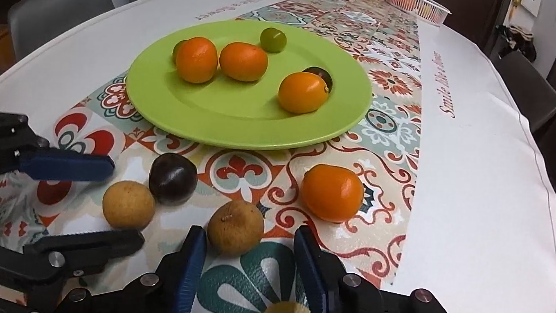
Input: Checking: how far is the oval orange near <245, 62> from my camera right now?
A. 7.6 in
B. 4.1 in
Output: A
Input: The brown round fruit near <236, 227> — depth?
A. 6.1 in
B. 4.3 in
Output: B
Input: How wide is the brown round fruit near <236, 227> from the gripper's point of view? (Unit: inches)
Output: 1.1 in
Input: How far away from the viewer does the orange fruit near <332, 190> sit?
A. 4.9 in
B. 7.5 in
Output: A
Input: How far is the green plate near <220, 112> from where the picture was taken?
A. 7.3 in
B. 15.3 in
C. 32.1 in
Output: A
